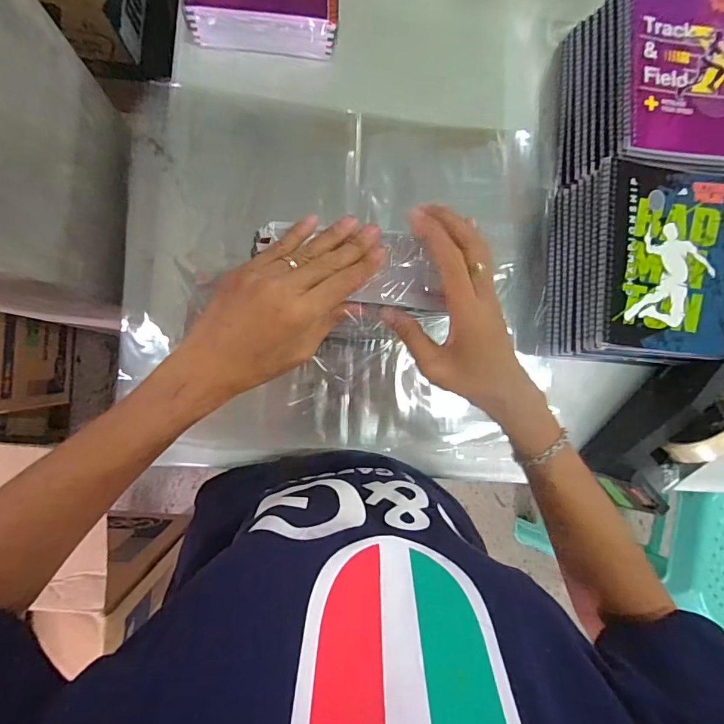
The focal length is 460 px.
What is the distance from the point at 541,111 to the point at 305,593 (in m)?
0.588

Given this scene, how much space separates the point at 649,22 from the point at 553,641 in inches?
23.05

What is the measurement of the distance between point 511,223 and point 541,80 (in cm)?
18.4

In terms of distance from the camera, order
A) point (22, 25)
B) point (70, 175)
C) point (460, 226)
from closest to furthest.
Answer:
point (460, 226) → point (22, 25) → point (70, 175)

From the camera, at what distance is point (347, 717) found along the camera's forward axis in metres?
0.192

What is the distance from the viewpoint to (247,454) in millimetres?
507

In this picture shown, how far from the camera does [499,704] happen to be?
0.201 m

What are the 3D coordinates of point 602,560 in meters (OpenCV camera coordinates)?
(0.178, 0.146, 0.336)

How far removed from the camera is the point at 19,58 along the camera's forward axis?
1.377 ft

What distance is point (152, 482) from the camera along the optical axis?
1217mm

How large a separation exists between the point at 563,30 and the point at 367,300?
1.604 feet

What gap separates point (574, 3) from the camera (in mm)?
557

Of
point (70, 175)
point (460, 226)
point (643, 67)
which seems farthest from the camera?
point (70, 175)

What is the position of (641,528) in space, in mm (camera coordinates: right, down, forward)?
(817, 484, 1324)

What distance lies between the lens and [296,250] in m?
0.316

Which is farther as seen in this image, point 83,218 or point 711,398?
point 83,218

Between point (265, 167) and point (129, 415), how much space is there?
0.340m

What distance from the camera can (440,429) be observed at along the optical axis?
1.771 ft

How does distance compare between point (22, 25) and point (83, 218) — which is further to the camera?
point (83, 218)

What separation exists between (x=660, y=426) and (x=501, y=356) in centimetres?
27.8

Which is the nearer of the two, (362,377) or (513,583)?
(513,583)

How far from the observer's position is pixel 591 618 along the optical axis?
0.360 metres

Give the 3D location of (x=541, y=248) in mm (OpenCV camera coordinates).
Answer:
(218, -139, 548)
